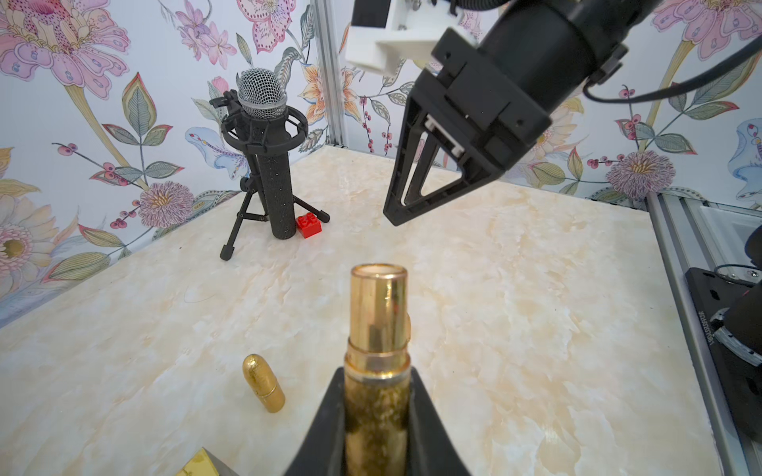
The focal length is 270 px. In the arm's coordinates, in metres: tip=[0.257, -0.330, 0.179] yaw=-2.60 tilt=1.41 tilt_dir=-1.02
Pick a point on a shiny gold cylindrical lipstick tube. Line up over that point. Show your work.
Shiny gold cylindrical lipstick tube: pixel (378, 371)
Spot straight below the gripper: (377, 382)
Gap right in the picture ~ 0.002 m
Gap up in the picture ~ -0.010 m, ignoring height (the point only appears above the landing spot because of the viewpoint)
Picture right, in the arm's axes = (cos(yaw), sin(yaw)) = (cos(-2.60), sin(-2.60)) = (-0.857, -0.516)
Picture up, in the arm's axes = (-sin(yaw), cos(yaw)) = (0.516, -0.857)
Move = gap right * picture right + gap up * picture up = 0.002 * (-0.857, -0.516) + (-0.010) * (0.516, -0.857) = (-0.007, 0.008) m
Target = tip + move = (0.257, -0.330) + (-0.007, 0.008) = (0.250, -0.322) m
Length of the move = sqrt((-0.007)**2 + 0.008**2) = 0.011 m
Lined up before the move (within 0.02 m)? 0.011 < 0.02, so yes
